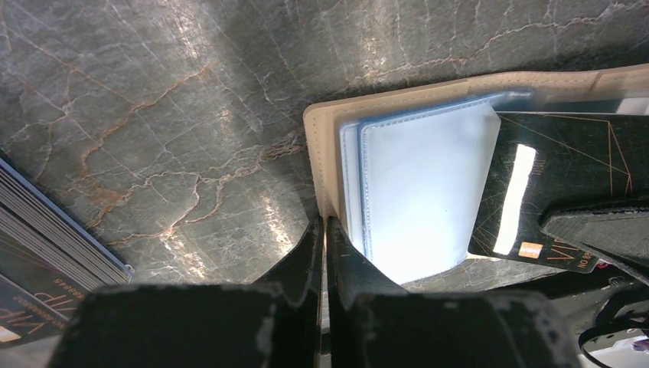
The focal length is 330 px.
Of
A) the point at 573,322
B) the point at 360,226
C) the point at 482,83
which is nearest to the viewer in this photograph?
the point at 482,83

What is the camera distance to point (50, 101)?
101 mm

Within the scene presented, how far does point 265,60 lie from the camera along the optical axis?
0.337 feet

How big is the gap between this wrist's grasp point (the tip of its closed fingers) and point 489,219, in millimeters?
75

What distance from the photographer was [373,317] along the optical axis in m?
0.032

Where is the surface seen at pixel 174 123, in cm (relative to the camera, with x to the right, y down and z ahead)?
(-5.3, -2.1, 11.1)

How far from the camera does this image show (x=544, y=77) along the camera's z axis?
0.383ft

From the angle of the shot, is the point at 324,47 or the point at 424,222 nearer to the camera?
the point at 324,47

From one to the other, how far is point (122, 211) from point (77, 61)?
59 mm

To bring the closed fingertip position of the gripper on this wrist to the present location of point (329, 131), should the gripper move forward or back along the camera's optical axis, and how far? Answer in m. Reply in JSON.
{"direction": "back", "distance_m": 0.031}

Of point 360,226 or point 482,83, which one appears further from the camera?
point 360,226

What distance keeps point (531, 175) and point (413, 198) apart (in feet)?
0.153

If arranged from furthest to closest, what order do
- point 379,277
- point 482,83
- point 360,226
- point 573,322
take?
point 573,322
point 360,226
point 482,83
point 379,277

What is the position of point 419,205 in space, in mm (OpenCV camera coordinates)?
(38, 9, 143)

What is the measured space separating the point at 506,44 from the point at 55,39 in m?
0.137

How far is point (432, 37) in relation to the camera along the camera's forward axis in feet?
0.346

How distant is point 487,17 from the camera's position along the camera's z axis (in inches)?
4.09

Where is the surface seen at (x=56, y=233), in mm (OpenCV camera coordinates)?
(-100, 18, 120)

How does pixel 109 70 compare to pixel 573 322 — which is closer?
pixel 109 70

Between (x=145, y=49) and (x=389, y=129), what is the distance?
0.267 feet

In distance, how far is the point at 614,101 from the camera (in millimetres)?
118

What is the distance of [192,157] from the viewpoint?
0.121m

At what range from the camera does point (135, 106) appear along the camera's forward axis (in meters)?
0.106

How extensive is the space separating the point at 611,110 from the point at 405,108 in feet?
0.239

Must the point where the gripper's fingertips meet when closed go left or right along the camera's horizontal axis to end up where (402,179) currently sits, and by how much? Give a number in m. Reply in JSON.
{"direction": "right", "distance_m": 0.031}

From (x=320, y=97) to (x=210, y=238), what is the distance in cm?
8.1

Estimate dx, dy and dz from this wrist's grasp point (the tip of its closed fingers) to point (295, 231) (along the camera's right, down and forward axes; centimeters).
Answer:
(-1.4, 0.3, 0.3)
